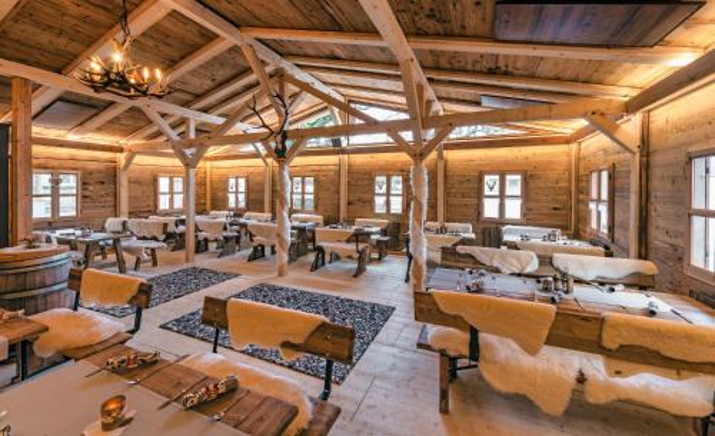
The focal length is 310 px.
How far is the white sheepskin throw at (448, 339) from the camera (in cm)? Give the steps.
Edges: (427, 338), (468, 343)
Physical span ≈ 30.8 cm
Span in pixels = √((468 − 427)² + (343 − 338)²) = 41 px
Depth = focal length × physical span ÷ span in pixels = 310 × 30.8 ÷ 41 = 232.9 cm
